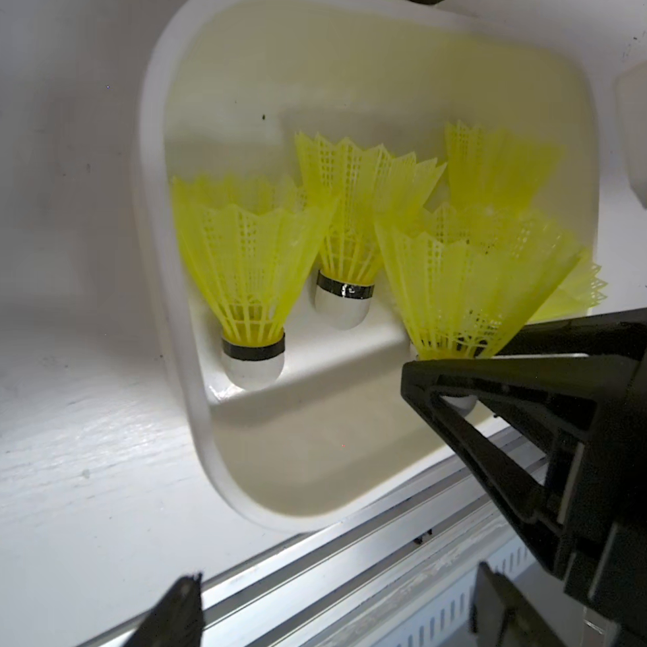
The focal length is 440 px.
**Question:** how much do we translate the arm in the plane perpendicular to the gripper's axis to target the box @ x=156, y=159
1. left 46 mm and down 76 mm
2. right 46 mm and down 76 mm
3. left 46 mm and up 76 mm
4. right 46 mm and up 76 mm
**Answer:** 3. left 46 mm and up 76 mm

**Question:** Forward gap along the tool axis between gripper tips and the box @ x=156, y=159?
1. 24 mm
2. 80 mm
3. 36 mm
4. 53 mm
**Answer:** 4. 53 mm

